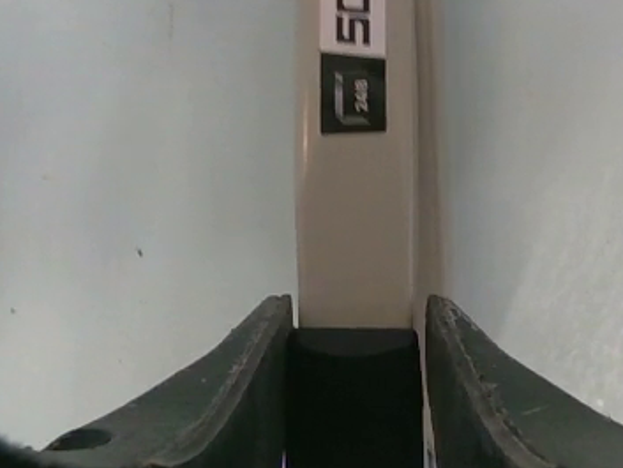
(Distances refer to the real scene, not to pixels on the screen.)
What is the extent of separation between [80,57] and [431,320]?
4.89 inches

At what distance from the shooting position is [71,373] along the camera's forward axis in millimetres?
208

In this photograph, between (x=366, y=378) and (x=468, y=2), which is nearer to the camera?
(x=366, y=378)

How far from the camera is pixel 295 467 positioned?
134 millimetres

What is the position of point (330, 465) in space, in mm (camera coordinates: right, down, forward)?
(4, 44, 133)

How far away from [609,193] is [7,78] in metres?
0.165

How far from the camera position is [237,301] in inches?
7.59

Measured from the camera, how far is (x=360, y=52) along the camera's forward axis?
136 mm

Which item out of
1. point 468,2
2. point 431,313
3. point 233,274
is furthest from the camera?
point 233,274

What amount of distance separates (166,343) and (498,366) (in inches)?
4.81

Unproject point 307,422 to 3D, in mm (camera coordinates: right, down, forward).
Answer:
(-1, 36, 134)

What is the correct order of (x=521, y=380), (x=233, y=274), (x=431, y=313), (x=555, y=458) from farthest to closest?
(x=233, y=274) > (x=431, y=313) > (x=521, y=380) > (x=555, y=458)

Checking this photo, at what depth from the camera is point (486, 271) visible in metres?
0.176

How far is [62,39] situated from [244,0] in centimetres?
5.3

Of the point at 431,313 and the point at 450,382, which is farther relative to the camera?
the point at 431,313

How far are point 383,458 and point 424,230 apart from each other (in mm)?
57

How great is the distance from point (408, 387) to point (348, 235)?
0.032m

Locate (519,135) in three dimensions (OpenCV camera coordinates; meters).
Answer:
(0.052, -0.025, 0.169)

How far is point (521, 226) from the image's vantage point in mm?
172

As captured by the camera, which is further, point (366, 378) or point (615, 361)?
point (615, 361)

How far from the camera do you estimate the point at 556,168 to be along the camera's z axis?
0.168 m

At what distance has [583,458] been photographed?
6.4 cm

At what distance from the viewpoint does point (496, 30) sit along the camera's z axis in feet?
0.546
